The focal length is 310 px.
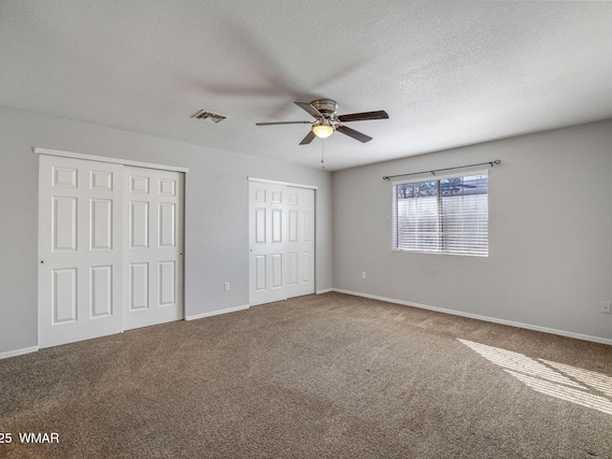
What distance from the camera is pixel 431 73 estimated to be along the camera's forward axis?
2.46 metres

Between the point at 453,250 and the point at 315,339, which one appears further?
the point at 453,250

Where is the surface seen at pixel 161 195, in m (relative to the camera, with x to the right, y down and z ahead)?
(-1.96, -0.47, 4.34)

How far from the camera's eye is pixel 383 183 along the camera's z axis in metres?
5.56

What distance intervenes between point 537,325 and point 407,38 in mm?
3804

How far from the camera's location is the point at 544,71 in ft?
7.84

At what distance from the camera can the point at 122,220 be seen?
13.0 ft

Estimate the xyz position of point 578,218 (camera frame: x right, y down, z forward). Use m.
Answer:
(3.18, -0.12, 3.53)

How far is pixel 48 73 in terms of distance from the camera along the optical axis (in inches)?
101

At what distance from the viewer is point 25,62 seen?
2.41m

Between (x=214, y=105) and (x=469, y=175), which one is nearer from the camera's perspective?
(x=214, y=105)

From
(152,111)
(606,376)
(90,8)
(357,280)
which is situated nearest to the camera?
(90,8)

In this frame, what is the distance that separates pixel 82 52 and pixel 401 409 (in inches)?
134

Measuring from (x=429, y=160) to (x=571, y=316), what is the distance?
277 cm

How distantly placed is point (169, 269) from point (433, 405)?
3.62 meters

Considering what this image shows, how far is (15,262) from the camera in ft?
10.8

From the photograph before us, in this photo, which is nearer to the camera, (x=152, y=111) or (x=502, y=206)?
(x=152, y=111)

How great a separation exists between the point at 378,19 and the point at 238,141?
286 cm

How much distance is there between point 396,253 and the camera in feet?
17.6

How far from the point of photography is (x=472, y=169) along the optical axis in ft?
14.5

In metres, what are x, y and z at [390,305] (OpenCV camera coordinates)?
(1.43, 1.28, 5.18)

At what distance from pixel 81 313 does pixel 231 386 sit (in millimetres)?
2298

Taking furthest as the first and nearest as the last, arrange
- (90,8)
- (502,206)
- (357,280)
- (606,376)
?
(357,280)
(502,206)
(606,376)
(90,8)
